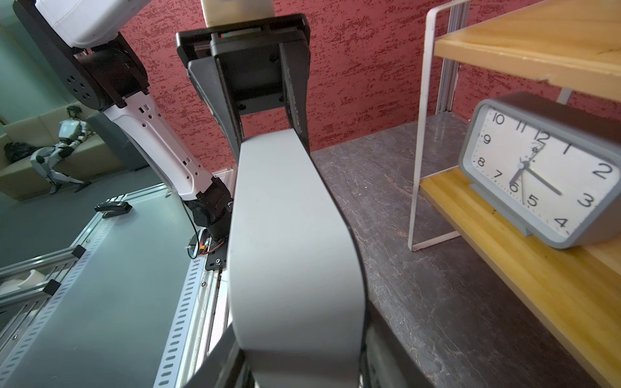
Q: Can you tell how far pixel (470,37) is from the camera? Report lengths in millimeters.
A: 197 mm
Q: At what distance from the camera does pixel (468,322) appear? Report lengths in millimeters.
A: 324 mm
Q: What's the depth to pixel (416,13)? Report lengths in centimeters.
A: 61.8 cm
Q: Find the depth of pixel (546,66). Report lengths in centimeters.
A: 13.4 cm
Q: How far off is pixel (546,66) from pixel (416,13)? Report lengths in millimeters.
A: 646 mm
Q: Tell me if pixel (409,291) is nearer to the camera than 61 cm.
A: yes
